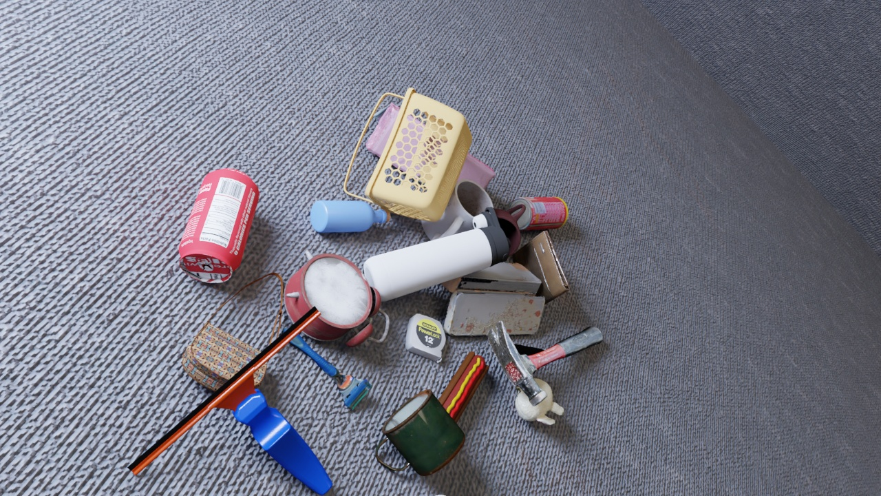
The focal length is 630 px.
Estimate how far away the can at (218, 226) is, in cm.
80.9
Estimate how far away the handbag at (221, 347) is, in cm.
79.3
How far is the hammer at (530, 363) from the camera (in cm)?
110.2
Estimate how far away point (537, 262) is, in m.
1.146
